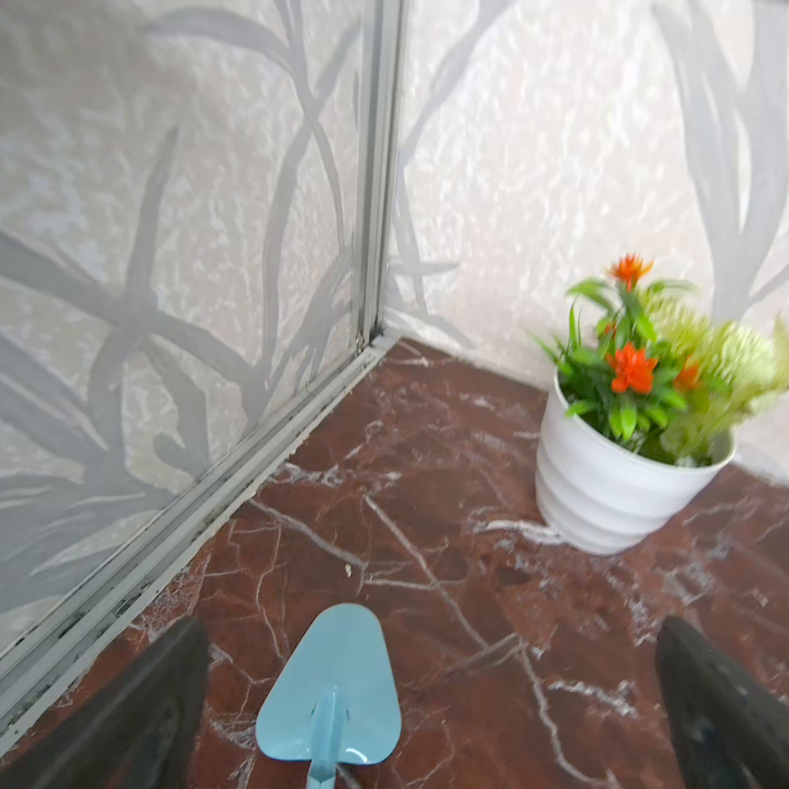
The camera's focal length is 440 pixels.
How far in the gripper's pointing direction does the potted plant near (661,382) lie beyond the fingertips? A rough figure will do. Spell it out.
seven inches

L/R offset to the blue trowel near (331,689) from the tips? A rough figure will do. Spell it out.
left by two inches

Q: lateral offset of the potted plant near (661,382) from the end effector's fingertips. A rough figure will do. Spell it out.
right by five inches

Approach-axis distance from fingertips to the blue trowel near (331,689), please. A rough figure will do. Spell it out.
three inches

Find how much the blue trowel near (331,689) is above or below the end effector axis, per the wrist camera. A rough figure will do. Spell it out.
down by six inches

